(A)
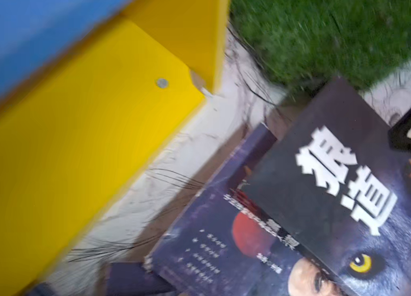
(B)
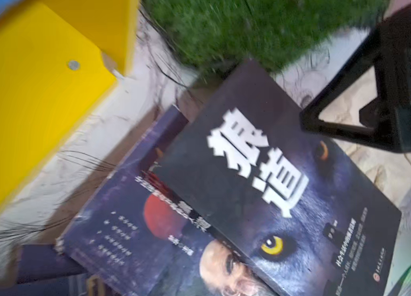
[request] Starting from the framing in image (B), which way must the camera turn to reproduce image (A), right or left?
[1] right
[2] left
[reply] [2]
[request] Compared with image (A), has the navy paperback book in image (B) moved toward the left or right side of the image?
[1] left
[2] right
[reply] [1]
